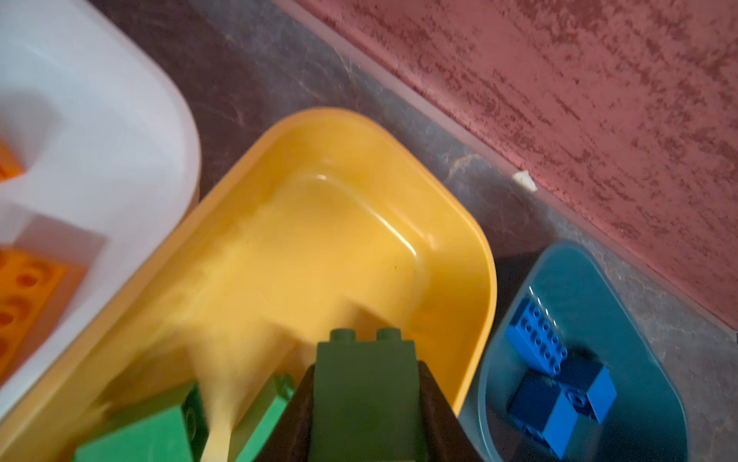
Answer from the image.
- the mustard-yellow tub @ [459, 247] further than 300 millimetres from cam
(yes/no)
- no
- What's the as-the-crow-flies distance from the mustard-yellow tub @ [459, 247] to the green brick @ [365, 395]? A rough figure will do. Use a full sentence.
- The mustard-yellow tub @ [459, 247] and the green brick @ [365, 395] are 124 millimetres apart.
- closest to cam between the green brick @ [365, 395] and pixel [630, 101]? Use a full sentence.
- Looking at the green brick @ [365, 395] and pixel [630, 101], what sits nearer the lens is the green brick @ [365, 395].
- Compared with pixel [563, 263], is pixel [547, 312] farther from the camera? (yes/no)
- yes
